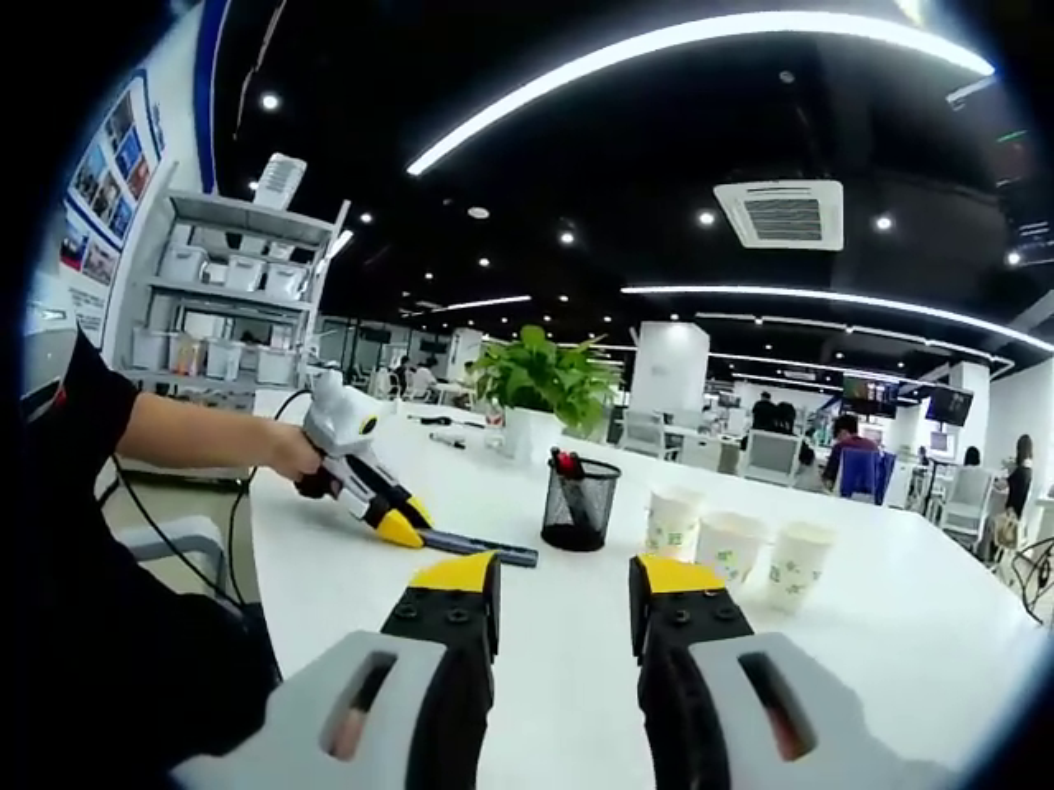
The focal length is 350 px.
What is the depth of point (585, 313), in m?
5.039
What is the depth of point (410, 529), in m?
0.313
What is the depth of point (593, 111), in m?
1.703
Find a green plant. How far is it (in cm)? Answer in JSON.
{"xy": [536, 374], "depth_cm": 79.9}
